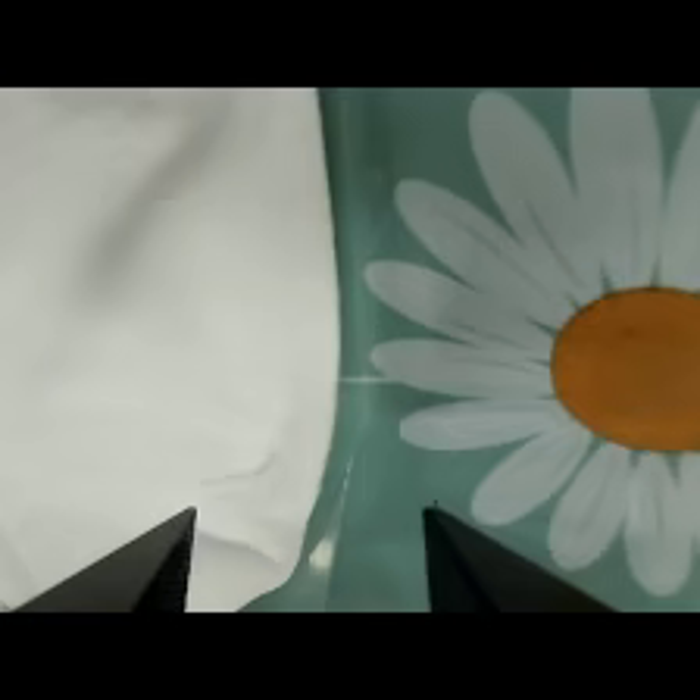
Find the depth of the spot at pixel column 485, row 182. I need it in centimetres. 14.2
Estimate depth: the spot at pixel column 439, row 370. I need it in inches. 6.8
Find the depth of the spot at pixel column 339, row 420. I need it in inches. 7.8
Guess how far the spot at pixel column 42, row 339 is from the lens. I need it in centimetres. 23.6
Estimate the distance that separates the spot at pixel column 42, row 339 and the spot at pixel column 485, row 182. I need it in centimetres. 15.6
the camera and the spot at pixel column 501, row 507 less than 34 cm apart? yes
